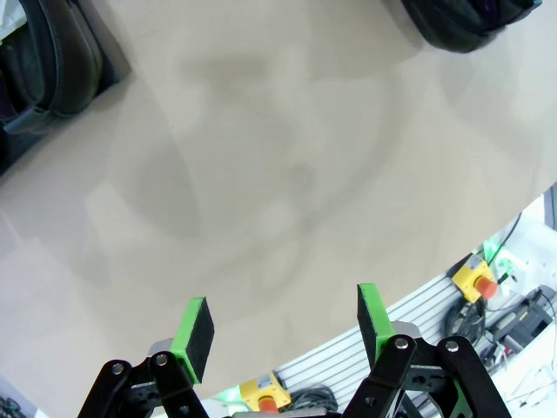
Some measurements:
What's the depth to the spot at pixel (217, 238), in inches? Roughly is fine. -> 13 in
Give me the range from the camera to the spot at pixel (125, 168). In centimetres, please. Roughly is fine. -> 29 cm
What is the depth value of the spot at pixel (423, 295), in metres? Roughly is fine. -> 0.60 m
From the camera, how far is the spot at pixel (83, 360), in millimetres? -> 343 mm
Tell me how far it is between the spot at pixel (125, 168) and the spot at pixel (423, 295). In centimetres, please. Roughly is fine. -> 60 cm
